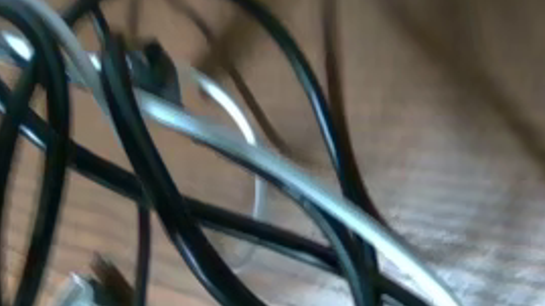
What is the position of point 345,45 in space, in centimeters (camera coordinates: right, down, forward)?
(2.0, -3.0, 18.6)

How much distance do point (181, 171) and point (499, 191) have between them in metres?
0.097

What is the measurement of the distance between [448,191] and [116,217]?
11.4 centimetres

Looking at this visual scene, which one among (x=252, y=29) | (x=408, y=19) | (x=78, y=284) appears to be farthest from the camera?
(x=78, y=284)

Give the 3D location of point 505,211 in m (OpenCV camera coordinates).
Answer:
(0.056, 0.014, 0.167)

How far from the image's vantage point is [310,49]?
19.1 cm

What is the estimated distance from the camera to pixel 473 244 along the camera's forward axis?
171 mm

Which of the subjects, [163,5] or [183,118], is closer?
[183,118]

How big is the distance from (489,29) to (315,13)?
1.87 inches

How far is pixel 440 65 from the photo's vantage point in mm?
173

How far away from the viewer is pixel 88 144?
0.234 metres

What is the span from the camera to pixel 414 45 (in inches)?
6.96

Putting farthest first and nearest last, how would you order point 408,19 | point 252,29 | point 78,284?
1. point 78,284
2. point 252,29
3. point 408,19

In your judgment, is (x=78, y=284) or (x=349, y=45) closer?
(x=349, y=45)

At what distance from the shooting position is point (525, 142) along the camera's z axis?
0.540 feet

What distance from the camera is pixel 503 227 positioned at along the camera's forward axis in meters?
0.167

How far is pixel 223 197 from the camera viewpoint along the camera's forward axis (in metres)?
0.206

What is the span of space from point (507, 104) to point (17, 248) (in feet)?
0.616

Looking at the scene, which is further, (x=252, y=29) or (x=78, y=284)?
(x=78, y=284)

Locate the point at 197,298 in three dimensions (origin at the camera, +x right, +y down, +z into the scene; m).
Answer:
(-0.025, 0.047, 0.212)

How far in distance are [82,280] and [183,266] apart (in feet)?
0.154

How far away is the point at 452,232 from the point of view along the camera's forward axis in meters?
0.173

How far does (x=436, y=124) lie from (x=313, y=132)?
0.035 meters
